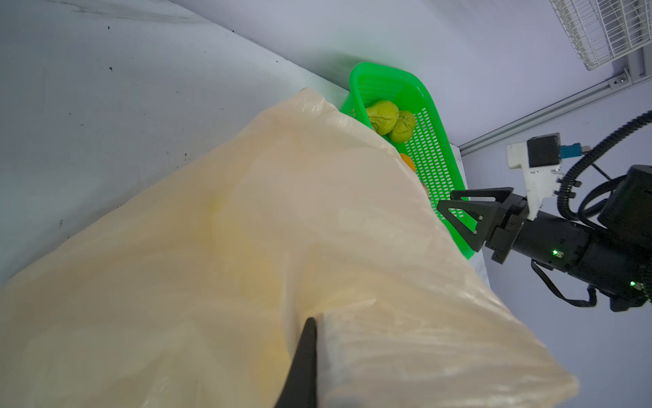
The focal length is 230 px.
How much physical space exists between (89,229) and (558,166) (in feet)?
1.58

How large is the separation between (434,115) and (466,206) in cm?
27.9

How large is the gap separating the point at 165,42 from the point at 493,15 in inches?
20.88

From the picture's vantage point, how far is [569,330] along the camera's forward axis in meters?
0.58

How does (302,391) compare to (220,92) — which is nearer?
(302,391)

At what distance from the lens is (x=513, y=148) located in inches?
10.57

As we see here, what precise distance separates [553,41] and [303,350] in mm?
695

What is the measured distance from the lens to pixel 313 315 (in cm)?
9.5

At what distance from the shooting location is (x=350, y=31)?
408 mm

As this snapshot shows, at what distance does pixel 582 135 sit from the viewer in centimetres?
60.3

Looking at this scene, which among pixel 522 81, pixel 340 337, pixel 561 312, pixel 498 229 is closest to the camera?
pixel 340 337

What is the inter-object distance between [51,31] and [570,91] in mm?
1002

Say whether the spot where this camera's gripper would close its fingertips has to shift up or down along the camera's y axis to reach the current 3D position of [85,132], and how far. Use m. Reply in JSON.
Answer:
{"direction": "up", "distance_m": 0.118}

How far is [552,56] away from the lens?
49.0 cm

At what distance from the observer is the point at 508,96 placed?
1.961 ft

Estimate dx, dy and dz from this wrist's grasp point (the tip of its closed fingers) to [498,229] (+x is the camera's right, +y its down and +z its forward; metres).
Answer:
(0.220, -0.018, 0.188)

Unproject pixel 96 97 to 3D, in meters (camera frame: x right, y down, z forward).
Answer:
(-0.247, -0.107, 0.253)

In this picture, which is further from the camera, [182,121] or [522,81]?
[522,81]

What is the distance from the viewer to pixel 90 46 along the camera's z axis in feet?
0.86

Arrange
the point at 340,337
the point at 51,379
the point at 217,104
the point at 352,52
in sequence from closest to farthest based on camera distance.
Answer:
the point at 340,337
the point at 51,379
the point at 217,104
the point at 352,52

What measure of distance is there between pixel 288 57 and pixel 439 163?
384mm

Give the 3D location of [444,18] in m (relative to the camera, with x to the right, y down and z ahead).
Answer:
(0.217, -0.297, 0.400)

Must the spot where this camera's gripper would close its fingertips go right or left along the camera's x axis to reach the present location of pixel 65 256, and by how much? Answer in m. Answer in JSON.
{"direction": "left", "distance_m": 0.225}

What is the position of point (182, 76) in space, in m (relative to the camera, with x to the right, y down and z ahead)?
(-0.187, -0.159, 0.313)

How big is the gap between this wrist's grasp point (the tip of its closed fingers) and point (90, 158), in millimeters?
292

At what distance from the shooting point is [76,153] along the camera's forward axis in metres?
0.23

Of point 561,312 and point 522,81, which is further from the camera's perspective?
point 561,312
